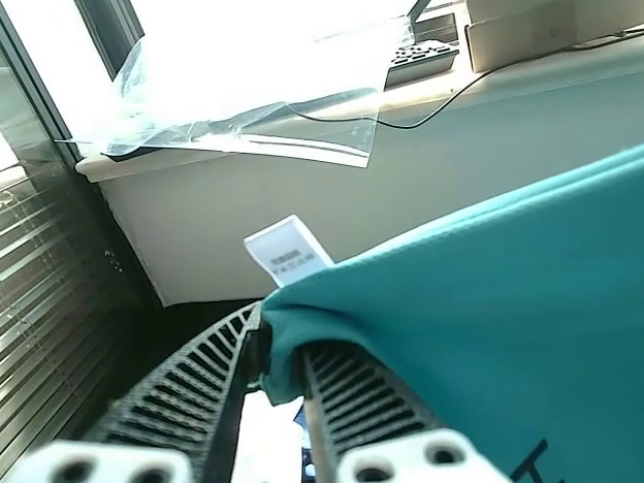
[request] Say how far point x=431, y=153 is from point x=298, y=186. Use millimeters.
[reply] roughly 182 millimeters
[request] Which of the two, point x=298, y=186 or point x=365, y=128, is further from the camera?
[reply] point x=298, y=186
[request] Which has more distance from the camera: point x=325, y=118 or point x=121, y=139?
[reply] point x=121, y=139
[request] Point x=513, y=158 and point x=180, y=472: which is further from the camera?
[reply] point x=513, y=158
[request] For this image, determine the depth of point x=431, y=153. Use millimeters.
[reply] roughly 584 millimeters
[request] Estimate, in the real 3D scene, the distance from point x=513, y=158 to point x=325, y=118. Use millimeters.
[reply] roughly 229 millimeters
